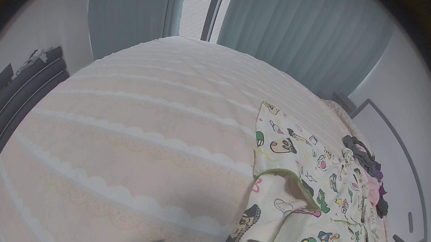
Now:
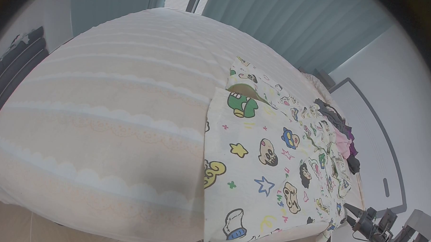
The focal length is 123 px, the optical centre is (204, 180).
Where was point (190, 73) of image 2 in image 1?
[191, 161]
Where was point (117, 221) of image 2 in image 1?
moved
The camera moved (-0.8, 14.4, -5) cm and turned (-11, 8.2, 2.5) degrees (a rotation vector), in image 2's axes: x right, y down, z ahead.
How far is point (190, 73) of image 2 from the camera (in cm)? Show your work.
In image 1: (191, 161)
Lens distortion: too large to triangulate
Depth by eye: about 17.5 cm
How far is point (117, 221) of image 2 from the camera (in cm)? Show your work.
In image 1: it moved, so can't triangulate
Depth by eye: about 9.9 cm
